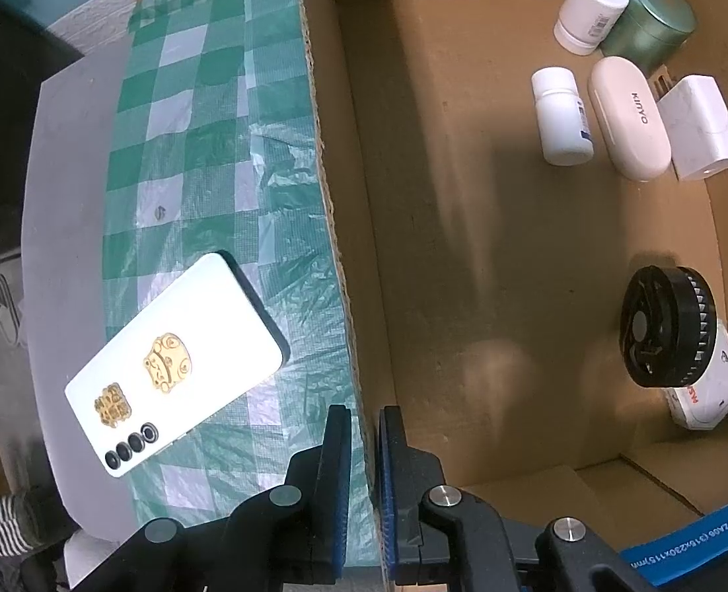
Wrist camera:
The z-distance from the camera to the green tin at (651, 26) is 5.4 inches.
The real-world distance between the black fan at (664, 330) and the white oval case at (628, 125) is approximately 4.2 inches.
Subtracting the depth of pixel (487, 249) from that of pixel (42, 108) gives 1.5 inches.
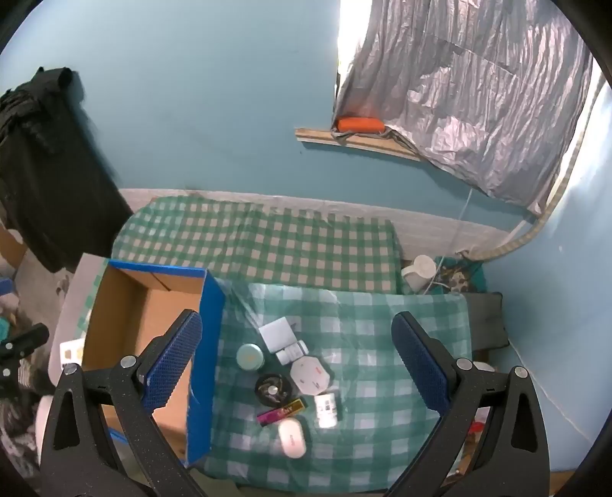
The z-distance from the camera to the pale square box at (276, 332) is 14.5 inches.
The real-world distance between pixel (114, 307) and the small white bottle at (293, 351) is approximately 13.9 inches.
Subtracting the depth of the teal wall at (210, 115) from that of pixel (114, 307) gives -11.9 inches.
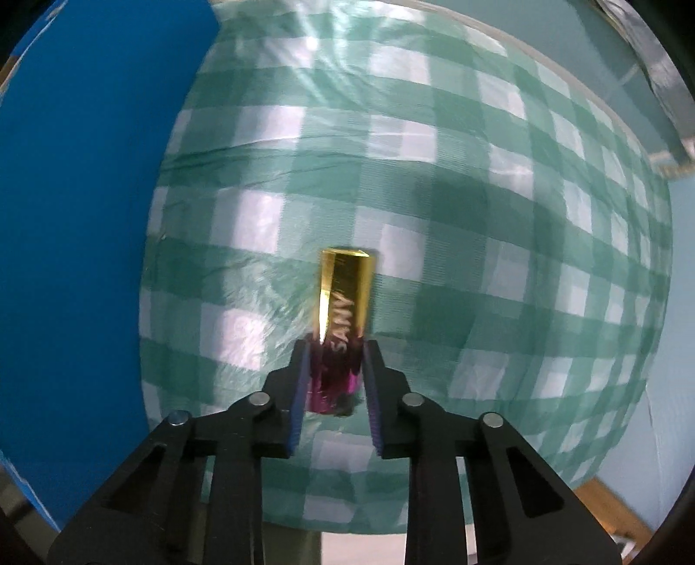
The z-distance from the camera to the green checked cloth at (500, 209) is 4.8 inches.
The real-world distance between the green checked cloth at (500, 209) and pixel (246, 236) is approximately 5.2 inches.
